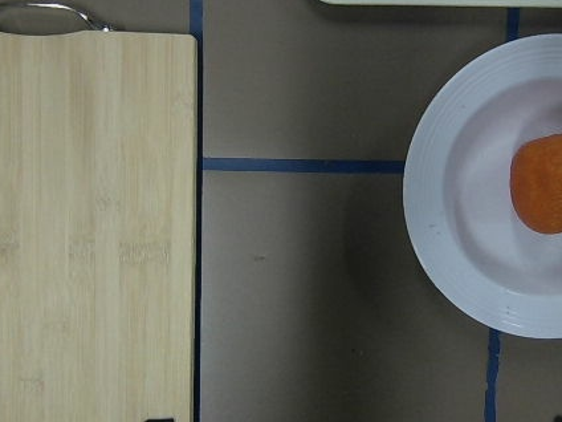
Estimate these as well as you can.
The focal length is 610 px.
Looking through the camera, the spot at pixel 118,44 is about 46 centimetres away.
The distance separating the spot at pixel 365,20 and the spot at pixel 109,327 is roughly 30 centimetres.
The photo places the spot at pixel 382,309 at a depth of 48 centimetres.
From where the picture was taken, the spot at pixel 109,327 is about 47 centimetres away.
